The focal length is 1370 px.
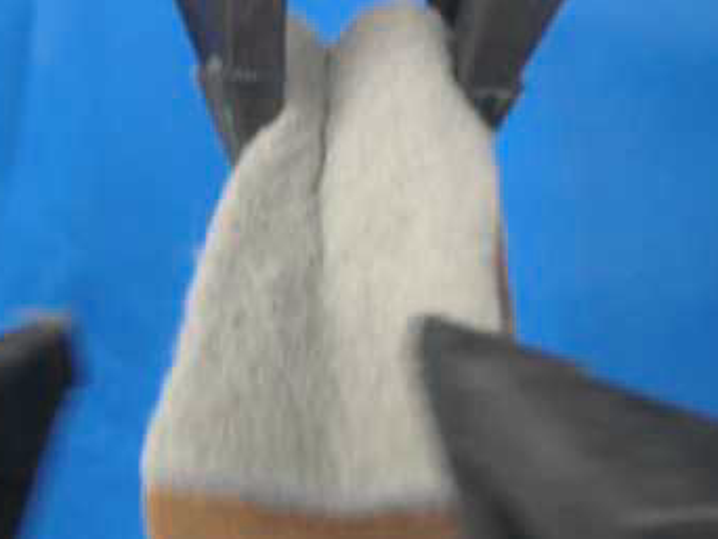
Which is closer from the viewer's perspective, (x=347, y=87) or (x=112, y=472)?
(x=347, y=87)

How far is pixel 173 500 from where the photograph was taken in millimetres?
185

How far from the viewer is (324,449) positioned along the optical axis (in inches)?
7.55

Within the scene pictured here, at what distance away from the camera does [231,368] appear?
195 mm

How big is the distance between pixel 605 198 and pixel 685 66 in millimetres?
68

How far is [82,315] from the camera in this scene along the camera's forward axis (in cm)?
39.2

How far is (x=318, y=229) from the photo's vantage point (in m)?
0.22

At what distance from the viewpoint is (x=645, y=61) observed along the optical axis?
0.47 m

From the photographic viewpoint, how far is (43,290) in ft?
1.30

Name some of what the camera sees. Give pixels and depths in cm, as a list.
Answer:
- sponge [339, 330]: 20.4 cm

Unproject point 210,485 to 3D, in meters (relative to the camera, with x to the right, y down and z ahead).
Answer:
(-0.020, 0.029, 0.185)

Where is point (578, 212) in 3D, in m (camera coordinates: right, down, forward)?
(0.067, -0.017, 0.427)

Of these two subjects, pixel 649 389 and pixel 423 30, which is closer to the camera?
pixel 423 30

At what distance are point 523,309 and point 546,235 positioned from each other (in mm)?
30

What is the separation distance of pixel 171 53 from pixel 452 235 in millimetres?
272

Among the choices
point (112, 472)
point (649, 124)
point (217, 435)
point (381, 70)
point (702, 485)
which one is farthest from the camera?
point (649, 124)

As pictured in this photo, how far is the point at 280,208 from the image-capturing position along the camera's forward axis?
0.716 ft

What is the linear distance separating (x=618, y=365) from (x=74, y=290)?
15.8 cm
